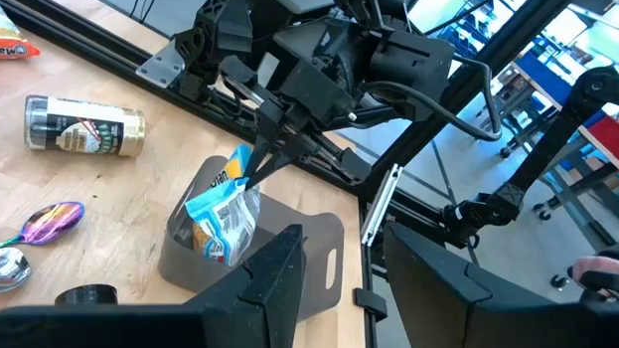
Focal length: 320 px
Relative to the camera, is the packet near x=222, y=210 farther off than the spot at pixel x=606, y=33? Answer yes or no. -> No.
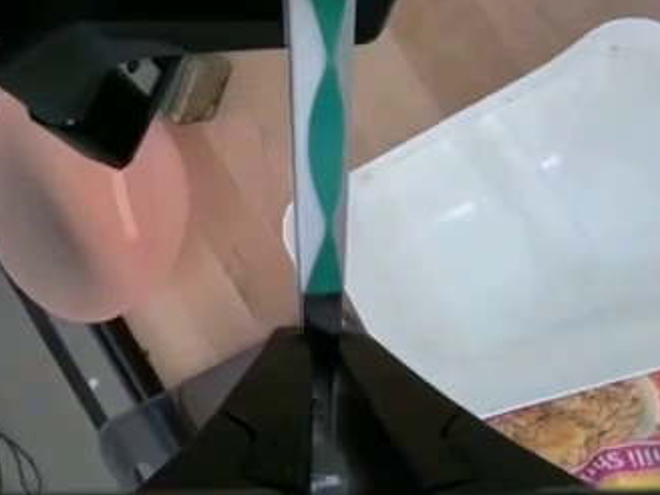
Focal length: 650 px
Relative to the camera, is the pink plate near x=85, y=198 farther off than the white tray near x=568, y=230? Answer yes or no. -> Yes.
